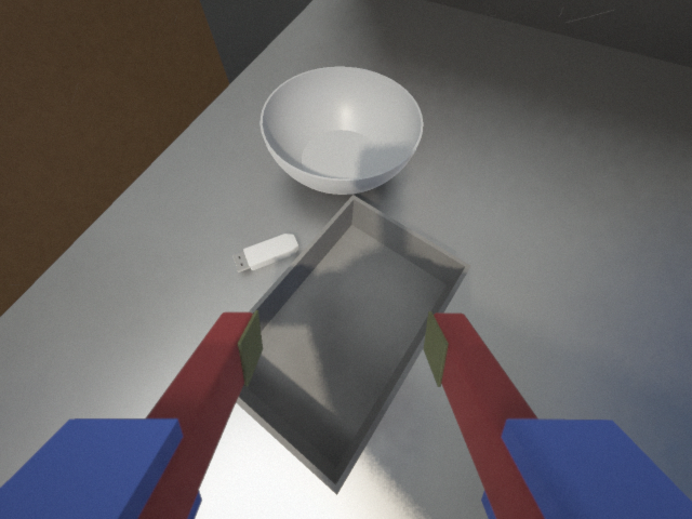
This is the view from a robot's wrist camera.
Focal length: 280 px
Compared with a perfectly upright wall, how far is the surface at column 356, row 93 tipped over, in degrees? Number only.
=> 26
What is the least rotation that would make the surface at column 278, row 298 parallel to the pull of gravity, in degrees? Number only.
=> 0
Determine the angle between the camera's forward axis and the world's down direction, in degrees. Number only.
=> 25
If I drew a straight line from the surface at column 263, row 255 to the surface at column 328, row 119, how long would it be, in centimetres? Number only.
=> 15
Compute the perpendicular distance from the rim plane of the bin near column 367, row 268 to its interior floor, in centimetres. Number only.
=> 3
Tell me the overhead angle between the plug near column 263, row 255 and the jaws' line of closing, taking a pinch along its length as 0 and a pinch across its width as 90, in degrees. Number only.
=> 25
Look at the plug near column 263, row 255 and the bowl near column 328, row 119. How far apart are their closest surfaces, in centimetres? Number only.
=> 4
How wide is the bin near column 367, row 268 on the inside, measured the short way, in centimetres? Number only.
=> 9
